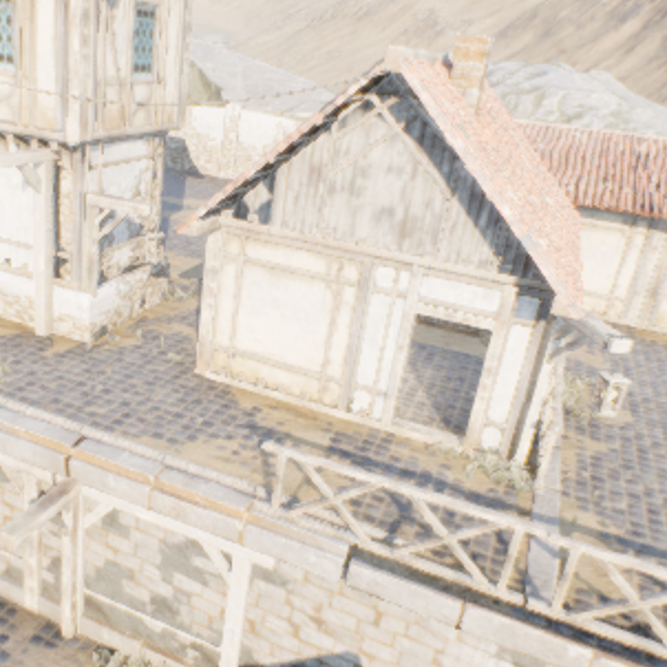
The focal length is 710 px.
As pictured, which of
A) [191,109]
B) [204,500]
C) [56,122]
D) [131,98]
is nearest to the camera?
[204,500]

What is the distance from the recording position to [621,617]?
920cm

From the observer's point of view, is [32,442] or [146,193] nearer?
[32,442]

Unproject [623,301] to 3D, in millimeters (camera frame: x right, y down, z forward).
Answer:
(7284, -844, 19770)

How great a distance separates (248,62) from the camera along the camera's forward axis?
3714 cm

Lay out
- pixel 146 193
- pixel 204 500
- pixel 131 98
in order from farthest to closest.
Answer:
pixel 146 193, pixel 131 98, pixel 204 500

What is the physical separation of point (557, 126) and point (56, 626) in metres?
18.6

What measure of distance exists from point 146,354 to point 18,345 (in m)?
2.53

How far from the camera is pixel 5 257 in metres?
13.9

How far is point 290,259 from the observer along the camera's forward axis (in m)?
12.0

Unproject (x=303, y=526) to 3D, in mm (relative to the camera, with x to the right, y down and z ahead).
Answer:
(-452, 2541, 9386)

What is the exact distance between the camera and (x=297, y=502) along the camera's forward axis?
9.97m

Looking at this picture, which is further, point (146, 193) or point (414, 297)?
point (146, 193)

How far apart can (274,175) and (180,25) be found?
536cm

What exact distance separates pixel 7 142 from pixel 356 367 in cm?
803

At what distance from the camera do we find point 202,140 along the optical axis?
31.9 m

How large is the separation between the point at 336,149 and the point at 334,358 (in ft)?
11.6

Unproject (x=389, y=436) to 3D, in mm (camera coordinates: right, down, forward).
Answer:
(861, 1737, 12337)

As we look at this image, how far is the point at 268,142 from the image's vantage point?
3106cm

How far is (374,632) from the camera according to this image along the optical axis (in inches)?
373

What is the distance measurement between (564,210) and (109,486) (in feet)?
34.8

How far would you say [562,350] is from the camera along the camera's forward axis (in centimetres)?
1083

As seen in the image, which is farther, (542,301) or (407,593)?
(542,301)
